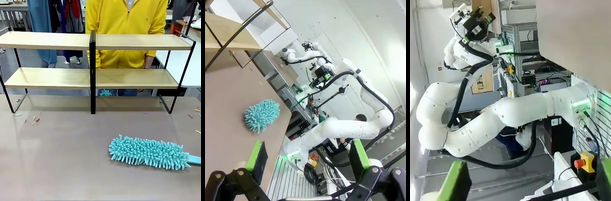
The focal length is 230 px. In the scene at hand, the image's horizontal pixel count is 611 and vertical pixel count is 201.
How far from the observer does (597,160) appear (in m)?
0.924

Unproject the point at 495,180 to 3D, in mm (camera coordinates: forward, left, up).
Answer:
(4381, 327, -1612)

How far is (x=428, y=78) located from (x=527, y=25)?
4639 millimetres

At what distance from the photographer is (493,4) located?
7.407ft

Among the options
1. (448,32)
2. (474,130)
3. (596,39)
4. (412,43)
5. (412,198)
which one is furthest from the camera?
(448,32)

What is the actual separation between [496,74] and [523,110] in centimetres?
275.4

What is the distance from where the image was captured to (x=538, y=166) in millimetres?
4662

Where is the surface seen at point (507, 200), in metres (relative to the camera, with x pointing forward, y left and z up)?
(3.975, 0.076, -1.849)

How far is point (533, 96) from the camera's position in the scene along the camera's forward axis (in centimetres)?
92.9

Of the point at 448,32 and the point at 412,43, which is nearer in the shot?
the point at 412,43

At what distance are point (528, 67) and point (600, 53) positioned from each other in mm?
2110

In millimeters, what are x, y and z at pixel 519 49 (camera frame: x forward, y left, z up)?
(2321, -91, 533)

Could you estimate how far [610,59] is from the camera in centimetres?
52.5

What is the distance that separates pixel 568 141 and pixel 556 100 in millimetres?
1660

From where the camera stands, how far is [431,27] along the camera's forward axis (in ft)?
18.827

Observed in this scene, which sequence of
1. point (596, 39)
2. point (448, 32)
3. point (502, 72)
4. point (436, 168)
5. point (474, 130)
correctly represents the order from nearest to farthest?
point (596, 39) → point (474, 130) → point (502, 72) → point (436, 168) → point (448, 32)

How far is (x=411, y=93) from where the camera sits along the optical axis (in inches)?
184.17

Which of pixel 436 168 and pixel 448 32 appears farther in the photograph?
pixel 448 32

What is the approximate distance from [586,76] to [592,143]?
0.413 meters

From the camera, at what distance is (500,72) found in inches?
129.27

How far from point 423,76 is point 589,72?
5.797m

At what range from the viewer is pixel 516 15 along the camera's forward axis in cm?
308.0

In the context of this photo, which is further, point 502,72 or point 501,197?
point 501,197
